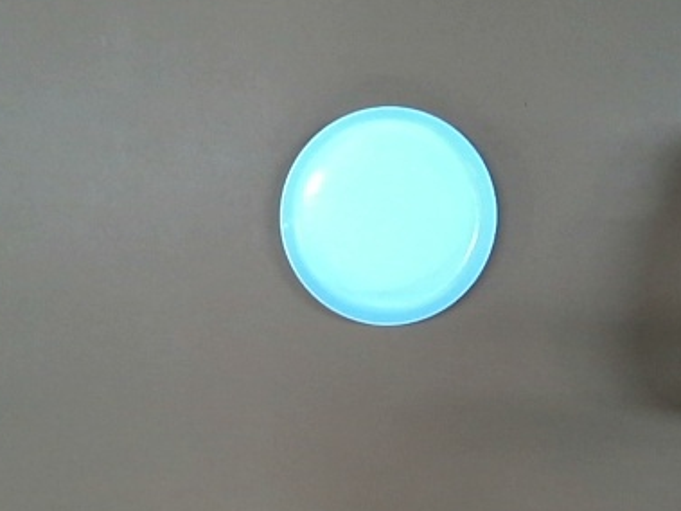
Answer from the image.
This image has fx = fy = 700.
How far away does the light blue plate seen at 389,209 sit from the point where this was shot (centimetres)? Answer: ~61.0 cm
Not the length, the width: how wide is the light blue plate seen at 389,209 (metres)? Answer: ~0.186 m
